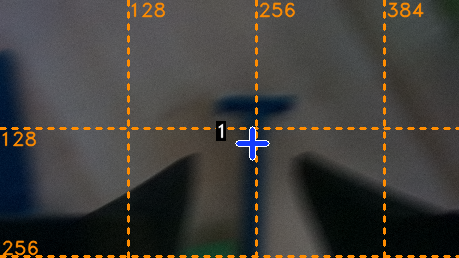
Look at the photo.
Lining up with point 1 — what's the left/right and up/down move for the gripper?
0.1 in right / 0.1 in up
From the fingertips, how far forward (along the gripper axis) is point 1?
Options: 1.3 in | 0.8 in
0.8 in
